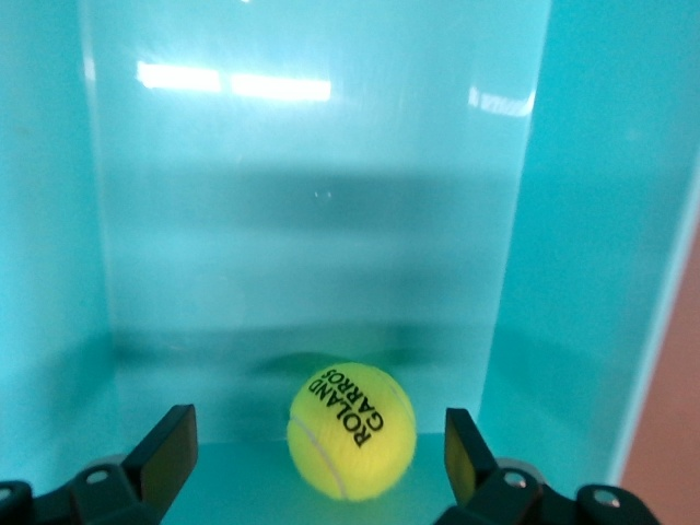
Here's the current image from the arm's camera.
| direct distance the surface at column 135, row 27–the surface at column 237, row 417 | 0.210 m. |
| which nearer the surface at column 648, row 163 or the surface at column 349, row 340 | The surface at column 648, row 163. |
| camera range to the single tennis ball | 0.189 m. |
